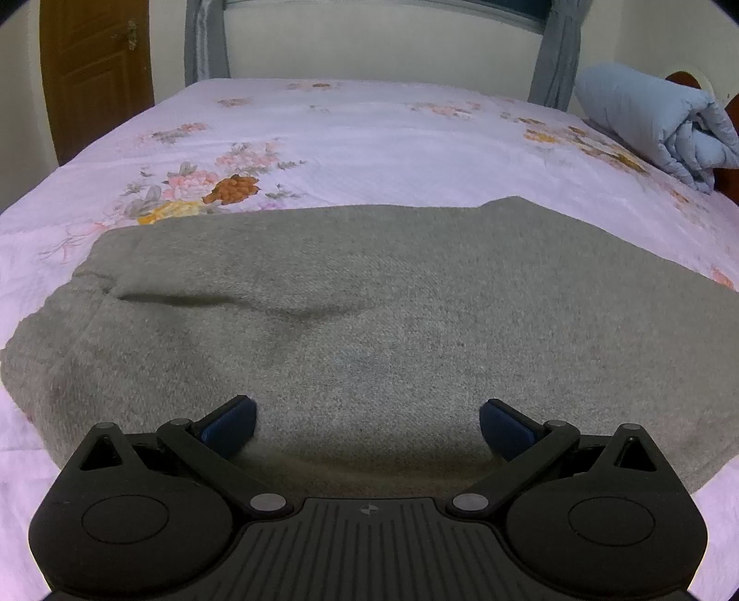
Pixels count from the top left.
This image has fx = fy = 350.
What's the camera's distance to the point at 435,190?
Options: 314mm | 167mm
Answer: 314mm
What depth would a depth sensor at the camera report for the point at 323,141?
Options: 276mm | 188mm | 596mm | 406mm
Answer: 406mm
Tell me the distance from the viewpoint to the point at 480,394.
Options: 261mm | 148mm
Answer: 148mm
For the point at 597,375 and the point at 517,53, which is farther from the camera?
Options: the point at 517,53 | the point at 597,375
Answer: the point at 517,53
